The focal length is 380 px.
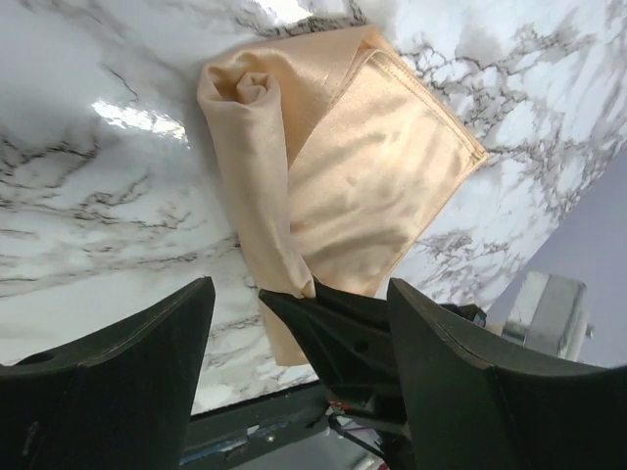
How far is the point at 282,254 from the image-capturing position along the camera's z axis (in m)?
0.21

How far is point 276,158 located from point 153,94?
5.6cm

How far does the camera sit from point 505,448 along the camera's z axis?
6.3cm

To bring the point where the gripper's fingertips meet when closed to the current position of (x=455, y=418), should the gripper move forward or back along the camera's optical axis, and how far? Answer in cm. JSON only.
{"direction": "back", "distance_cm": 6.8}

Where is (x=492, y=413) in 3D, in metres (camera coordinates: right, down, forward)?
(0.029, 0.029, 0.064)

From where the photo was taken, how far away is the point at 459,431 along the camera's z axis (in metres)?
0.08

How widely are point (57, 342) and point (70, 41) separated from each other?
150mm

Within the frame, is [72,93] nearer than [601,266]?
Yes

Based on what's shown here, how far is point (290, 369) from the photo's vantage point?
0.39 metres

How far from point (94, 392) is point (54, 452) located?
0.035 feet

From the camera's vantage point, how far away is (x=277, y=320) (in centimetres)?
29.0

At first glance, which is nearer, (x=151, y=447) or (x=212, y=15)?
(x=151, y=447)

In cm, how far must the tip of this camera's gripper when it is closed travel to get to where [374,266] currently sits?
19.0

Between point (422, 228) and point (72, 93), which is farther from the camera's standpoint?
point (422, 228)

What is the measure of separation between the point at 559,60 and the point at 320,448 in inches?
24.32

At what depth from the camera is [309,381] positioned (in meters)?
0.43

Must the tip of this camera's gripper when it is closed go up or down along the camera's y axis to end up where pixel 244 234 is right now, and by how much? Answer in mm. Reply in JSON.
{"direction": "up", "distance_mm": 22}

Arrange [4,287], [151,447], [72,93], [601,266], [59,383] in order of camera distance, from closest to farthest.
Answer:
[59,383] < [151,447] < [72,93] < [4,287] < [601,266]

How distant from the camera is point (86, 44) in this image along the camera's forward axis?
13.1cm

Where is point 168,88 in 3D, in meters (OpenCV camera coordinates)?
(-0.060, -0.062, 0.155)

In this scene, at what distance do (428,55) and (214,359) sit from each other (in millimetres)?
259

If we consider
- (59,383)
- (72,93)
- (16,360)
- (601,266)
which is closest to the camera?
(59,383)

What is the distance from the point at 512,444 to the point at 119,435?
7.6 centimetres

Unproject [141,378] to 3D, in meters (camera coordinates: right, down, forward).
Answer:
(-0.041, 0.033, 0.089)

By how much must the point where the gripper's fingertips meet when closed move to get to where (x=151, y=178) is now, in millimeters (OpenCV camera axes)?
(-69, -47, 26)

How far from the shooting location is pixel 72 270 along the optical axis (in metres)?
0.18

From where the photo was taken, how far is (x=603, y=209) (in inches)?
24.71
